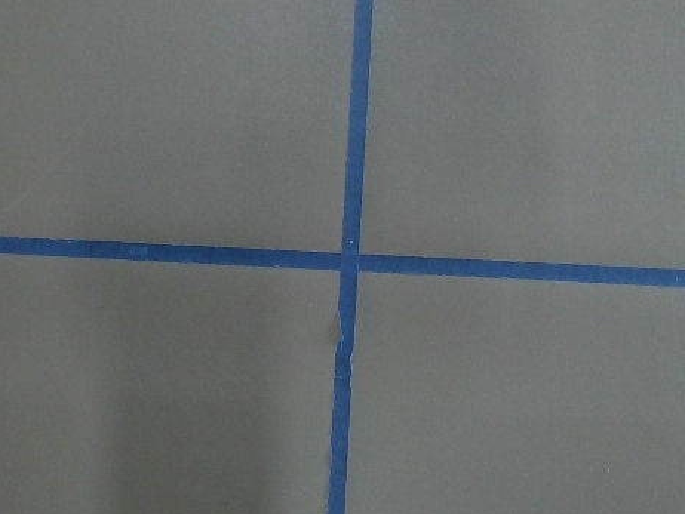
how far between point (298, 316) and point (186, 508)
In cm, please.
~12.5 cm

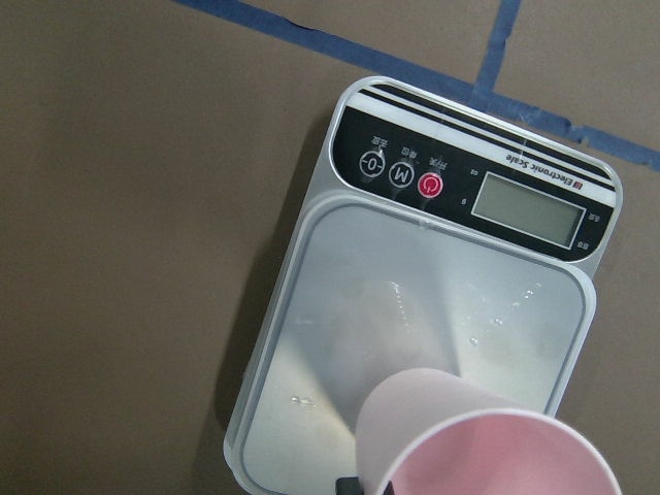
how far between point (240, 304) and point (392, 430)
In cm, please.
~10.2 cm

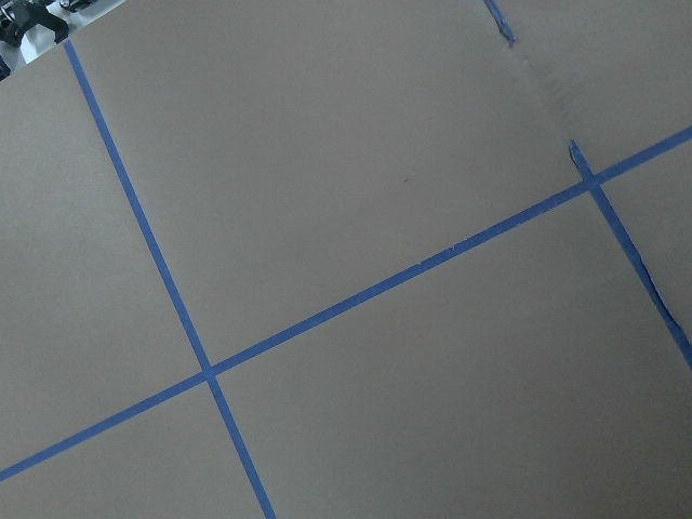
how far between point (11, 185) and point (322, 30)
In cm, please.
~38.2 cm

